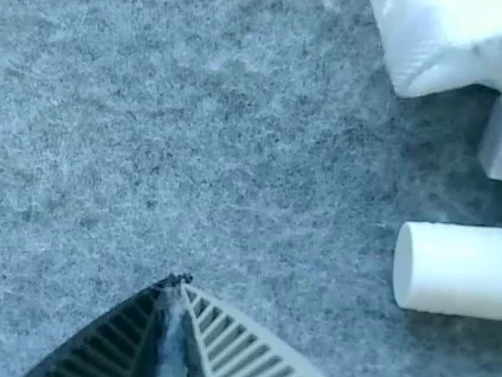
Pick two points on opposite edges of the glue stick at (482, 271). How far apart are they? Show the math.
Actual span ≈ 1.9 cm
Edge pixels: (479, 317), (486, 227)
Apparent span = √((486 − 479)² + (317 − 227)²) = 90 px
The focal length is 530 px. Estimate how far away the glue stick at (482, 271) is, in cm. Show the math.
Depth = focal length × actual span / apparent span = 530 × 1.9 / 90 = 11.2 cm
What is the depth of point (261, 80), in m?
0.138
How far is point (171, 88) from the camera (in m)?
0.142
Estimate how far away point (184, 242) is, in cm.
13.7
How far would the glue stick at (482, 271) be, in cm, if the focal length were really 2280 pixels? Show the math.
Depth = focal length × actual span / apparent span = 2280 × 1.9 / 90 = 48.1 cm
